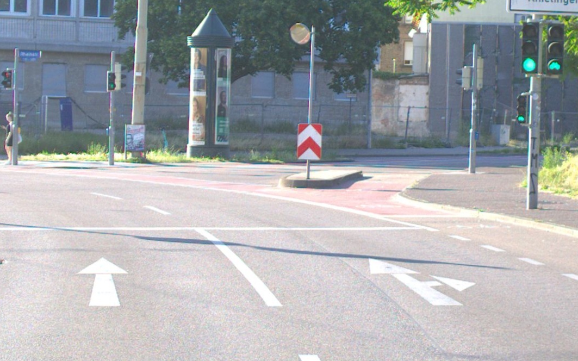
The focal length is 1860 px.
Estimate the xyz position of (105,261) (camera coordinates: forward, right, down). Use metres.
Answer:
(19.21, -1.90, 0.82)

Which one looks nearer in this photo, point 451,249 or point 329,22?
point 451,249

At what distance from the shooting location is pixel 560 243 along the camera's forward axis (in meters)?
22.6

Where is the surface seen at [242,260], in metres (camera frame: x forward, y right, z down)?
(19.66, -0.49, 0.84)

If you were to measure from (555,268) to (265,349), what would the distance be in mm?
7272

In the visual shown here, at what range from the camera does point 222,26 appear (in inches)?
2611

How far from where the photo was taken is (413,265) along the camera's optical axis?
19337 millimetres

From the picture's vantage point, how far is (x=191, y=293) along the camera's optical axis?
1614 centimetres

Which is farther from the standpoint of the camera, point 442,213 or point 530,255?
point 442,213

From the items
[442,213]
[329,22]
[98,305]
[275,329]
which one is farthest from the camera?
[329,22]

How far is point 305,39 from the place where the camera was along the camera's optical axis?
2991 inches

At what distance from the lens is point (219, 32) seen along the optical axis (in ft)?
217

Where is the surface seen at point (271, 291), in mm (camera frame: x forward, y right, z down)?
(16260, -150, 958)

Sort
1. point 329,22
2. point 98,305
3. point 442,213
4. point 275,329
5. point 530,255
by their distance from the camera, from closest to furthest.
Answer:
1. point 275,329
2. point 98,305
3. point 530,255
4. point 442,213
5. point 329,22

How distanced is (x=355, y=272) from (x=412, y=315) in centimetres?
382

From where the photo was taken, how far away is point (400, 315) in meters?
14.7

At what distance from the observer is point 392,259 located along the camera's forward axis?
20.0m

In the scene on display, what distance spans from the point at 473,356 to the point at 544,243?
36.1 ft

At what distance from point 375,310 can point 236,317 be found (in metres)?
1.24

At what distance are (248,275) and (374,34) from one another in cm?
6193

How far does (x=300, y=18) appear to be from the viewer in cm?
7653

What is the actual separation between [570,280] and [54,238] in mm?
7366
